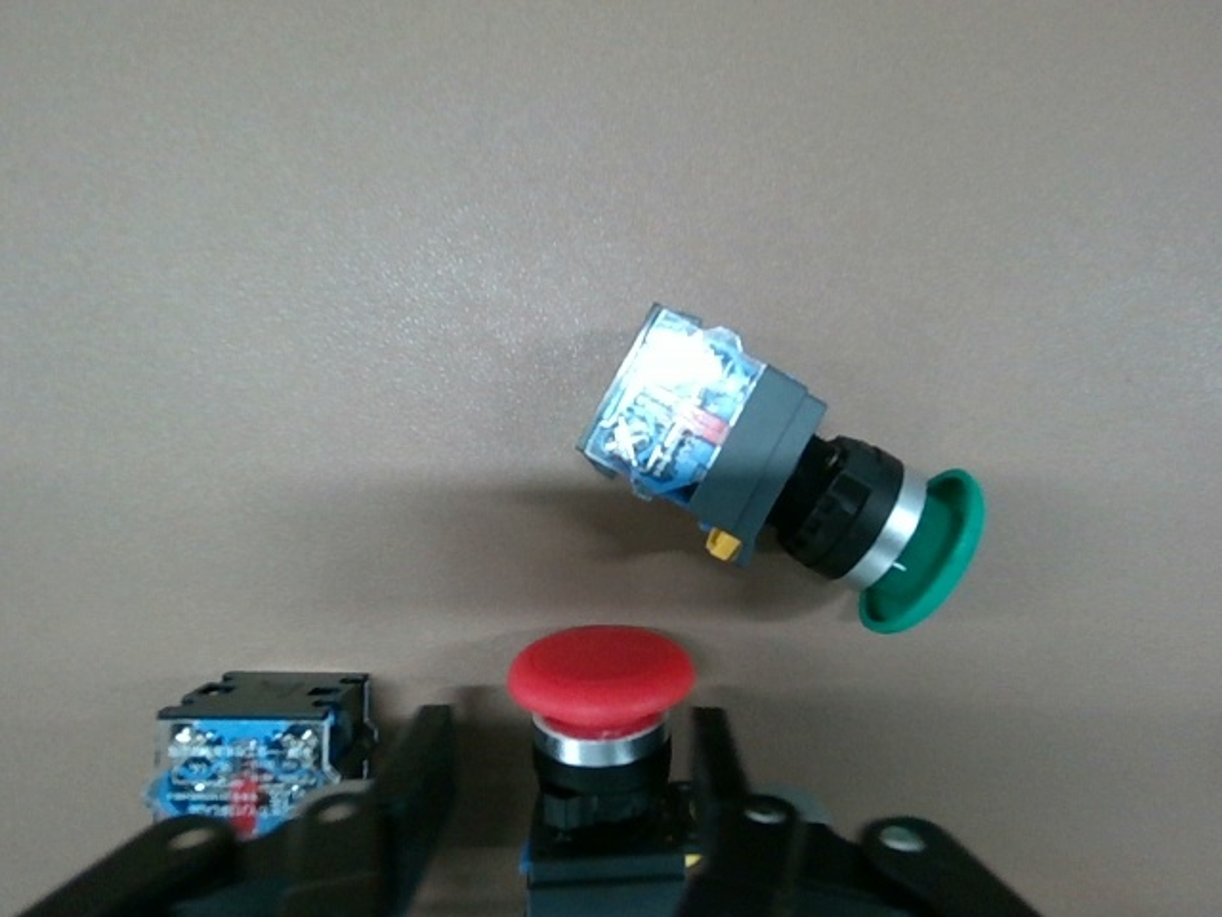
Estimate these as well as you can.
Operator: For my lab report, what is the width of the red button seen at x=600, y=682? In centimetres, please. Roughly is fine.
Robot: 4 centimetres.
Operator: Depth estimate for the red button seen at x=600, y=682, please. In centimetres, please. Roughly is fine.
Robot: 15 centimetres.
